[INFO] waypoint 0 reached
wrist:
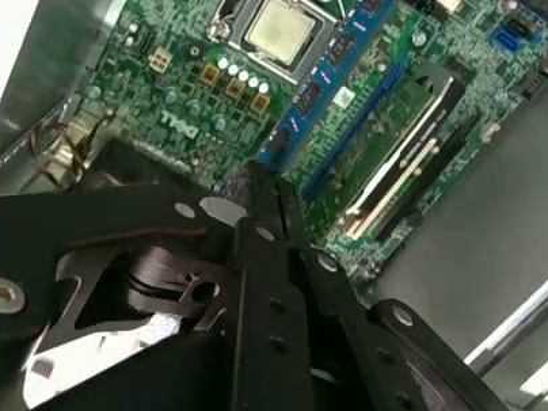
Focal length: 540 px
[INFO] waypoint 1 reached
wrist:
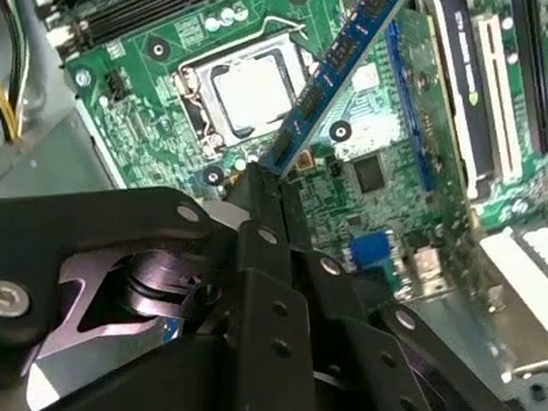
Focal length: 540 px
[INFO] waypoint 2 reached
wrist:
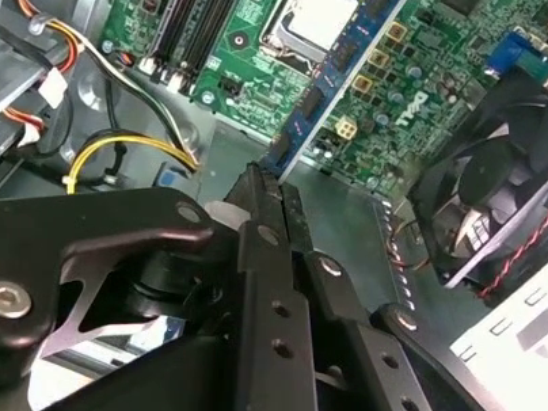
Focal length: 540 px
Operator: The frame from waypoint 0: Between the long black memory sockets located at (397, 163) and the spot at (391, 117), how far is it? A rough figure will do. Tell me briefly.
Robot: Best guess: 0.03 m.
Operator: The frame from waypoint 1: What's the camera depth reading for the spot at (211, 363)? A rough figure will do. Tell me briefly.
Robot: Looks like 0.08 m.
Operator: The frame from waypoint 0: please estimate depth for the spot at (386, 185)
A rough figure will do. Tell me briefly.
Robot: Roughly 0.30 m.
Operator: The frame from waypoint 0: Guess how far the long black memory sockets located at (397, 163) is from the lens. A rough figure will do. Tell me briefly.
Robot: Somewhere near 0.30 m.
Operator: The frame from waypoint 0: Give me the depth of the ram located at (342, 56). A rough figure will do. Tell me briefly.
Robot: Looks like 0.18 m.
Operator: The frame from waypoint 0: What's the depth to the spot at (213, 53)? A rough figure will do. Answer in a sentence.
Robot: I'd say 0.33 m.
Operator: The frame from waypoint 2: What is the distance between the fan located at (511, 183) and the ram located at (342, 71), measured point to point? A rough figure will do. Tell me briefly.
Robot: Straight line: 0.13 m.
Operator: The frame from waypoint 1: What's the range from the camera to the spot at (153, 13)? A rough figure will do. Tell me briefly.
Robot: Roughly 0.26 m from the viewpoint.
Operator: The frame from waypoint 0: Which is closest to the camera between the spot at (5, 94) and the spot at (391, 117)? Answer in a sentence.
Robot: The spot at (5, 94) is the nearer one.
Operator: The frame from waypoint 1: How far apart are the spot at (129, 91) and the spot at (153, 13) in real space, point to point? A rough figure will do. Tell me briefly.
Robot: 0.04 m
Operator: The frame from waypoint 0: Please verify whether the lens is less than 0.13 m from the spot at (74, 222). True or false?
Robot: True
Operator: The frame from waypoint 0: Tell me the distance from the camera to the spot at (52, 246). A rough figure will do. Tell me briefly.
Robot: Roughly 0.09 m.
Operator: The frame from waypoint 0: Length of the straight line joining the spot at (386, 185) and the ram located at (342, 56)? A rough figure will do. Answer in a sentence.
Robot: My estimate is 0.14 m.
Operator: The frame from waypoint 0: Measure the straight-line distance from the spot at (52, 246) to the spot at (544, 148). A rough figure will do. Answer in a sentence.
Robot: The distance is about 0.31 m.
